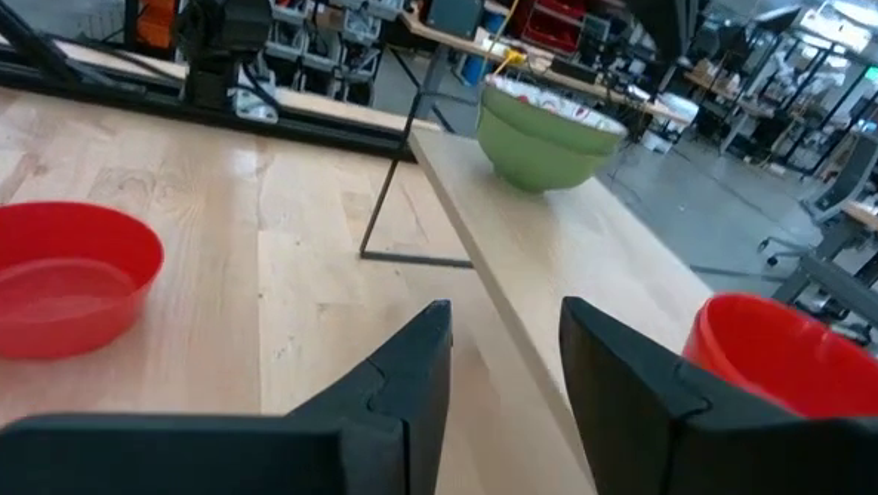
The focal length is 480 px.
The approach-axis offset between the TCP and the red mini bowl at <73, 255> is 9 inches.
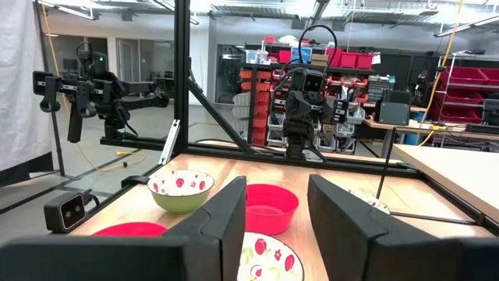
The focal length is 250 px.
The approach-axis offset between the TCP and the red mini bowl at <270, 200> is 13 inches.
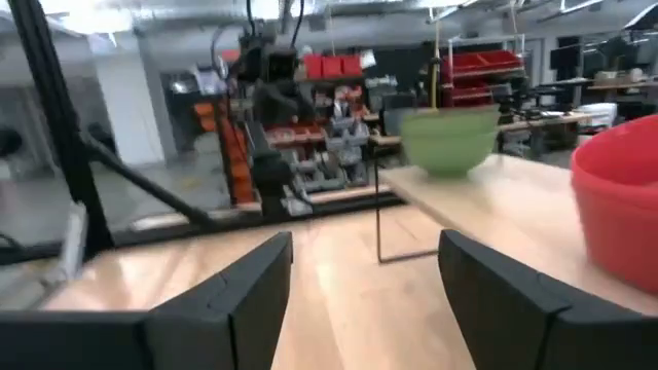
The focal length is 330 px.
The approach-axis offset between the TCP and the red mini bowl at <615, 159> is 5 inches.
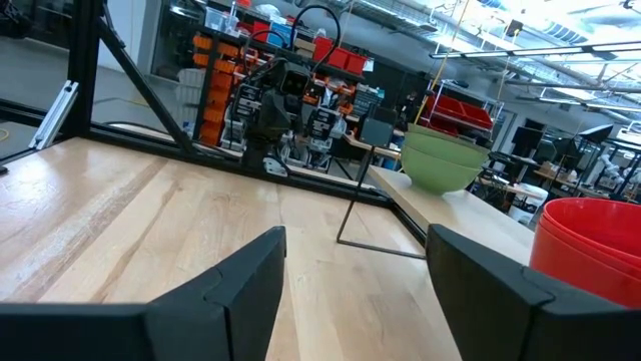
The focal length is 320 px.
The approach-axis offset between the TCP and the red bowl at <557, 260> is 4 inches.
